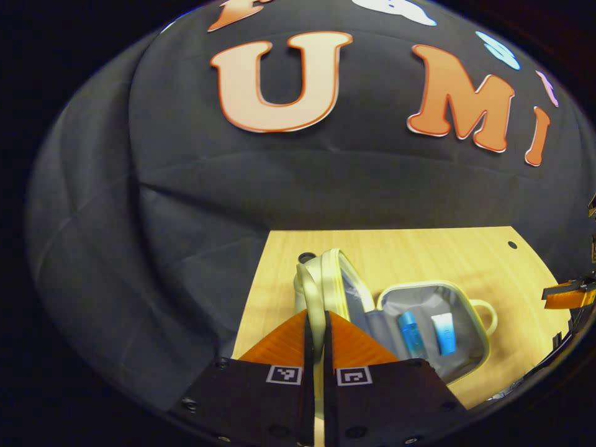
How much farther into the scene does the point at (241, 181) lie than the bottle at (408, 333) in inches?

8.2 in

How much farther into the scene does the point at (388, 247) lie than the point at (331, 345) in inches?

19.3 in

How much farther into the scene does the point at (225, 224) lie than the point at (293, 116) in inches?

10.4 in

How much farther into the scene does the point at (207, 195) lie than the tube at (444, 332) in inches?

10.4 in

